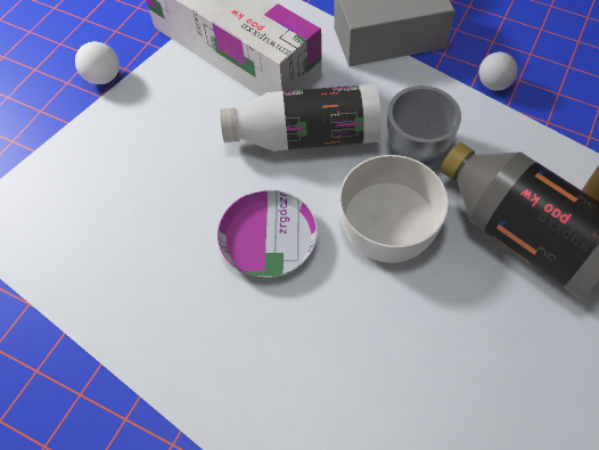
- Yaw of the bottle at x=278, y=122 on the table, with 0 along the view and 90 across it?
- 89°
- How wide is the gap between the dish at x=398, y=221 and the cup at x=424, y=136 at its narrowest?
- 1.2cm
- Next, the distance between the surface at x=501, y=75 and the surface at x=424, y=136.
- 9.6cm
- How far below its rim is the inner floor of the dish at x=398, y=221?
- 3.4cm
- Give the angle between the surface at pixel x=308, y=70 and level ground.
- 90°
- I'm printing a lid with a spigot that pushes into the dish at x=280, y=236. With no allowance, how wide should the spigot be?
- 8.0cm
